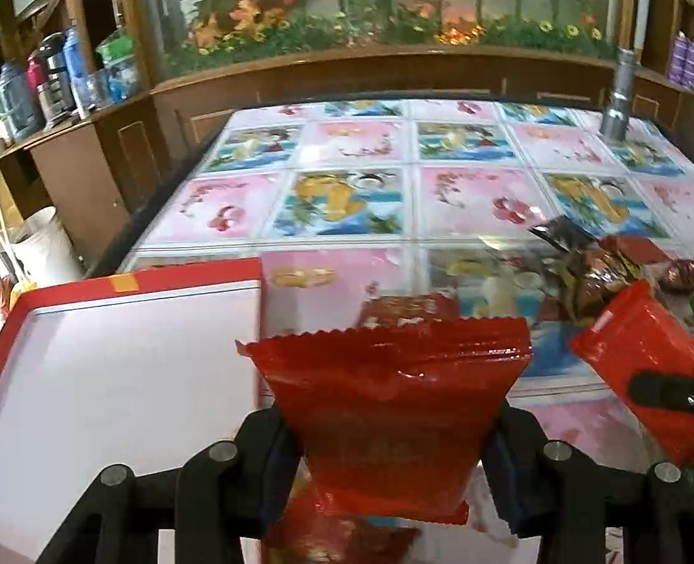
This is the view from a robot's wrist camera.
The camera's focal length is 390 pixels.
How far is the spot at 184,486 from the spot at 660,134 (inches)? They're about 31.6 inches apart.
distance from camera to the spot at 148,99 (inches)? 47.2 inches.
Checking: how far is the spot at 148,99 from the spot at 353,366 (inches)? Around 59.8 inches, point to point.
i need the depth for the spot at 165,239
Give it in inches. That's 15.1 inches.
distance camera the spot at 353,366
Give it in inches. Looks like 3.2 inches.
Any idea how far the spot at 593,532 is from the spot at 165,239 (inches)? Roughly 16.6 inches.
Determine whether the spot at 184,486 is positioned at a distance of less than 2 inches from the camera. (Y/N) N
